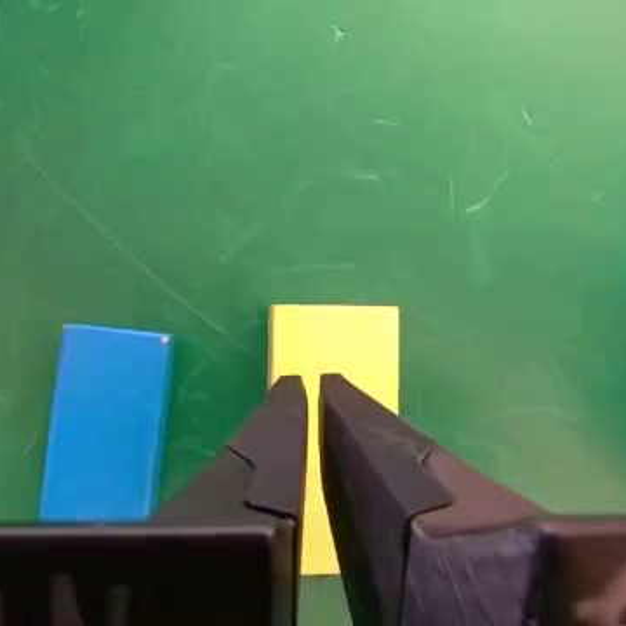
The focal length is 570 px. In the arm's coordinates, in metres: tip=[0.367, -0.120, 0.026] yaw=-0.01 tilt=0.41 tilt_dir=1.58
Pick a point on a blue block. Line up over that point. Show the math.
Blue block: pixel (106, 423)
Where the gripper would land: (309, 387)
Offset right in the image ~ -0.046 m
Offset up in the image ~ -0.007 m
Image right, in the arm's axes = (cos(yaw), sin(yaw)) = (cos(-0.01), sin(-0.01)) = (1.000, -0.010)
Image up, in the arm's axes = (-sin(yaw), cos(yaw)) = (0.010, 1.000)
Move = offset right * image right + offset up * image up = -0.046 * (1.000, -0.010) + (-0.007) * (0.010, 1.000) = (-0.046, -0.007) m
New position = tip + move = (0.367, -0.120) + (-0.046, -0.007) = (0.321, -0.127) m
Length of the move = sqrt((-0.046)**2 + (-0.007)**2) = 0.047 m
Already lined up (within 0.02 m)? 0.047 >= 0.02, so no
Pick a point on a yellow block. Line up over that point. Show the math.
Yellow block: pixel (336, 341)
Where the gripper would land: (309, 387)
Offset right in the image ~ 0.005 m
Offset up in the image ~ 0.012 m
Image right, in the arm's axes = (cos(yaw), sin(yaw)) = (cos(-0.01), sin(-0.01)) = (1.000, -0.010)
Image up, in the arm's axes = (-sin(yaw), cos(yaw)) = (0.010, 1.000)
Move = offset right * image right + offset up * image up = 0.005 * (1.000, -0.010) + 0.012 * (0.010, 1.000) = (0.005, 0.012) m
New position = tip + move = (0.367, -0.120) + (0.005, 0.012) = (0.372, -0.108) m
Length of the move = sqrt(0.005**2 + 0.012**2) = 0.013 m
Already lined up (within 0.02 m)? 0.013 < 0.02, so yes
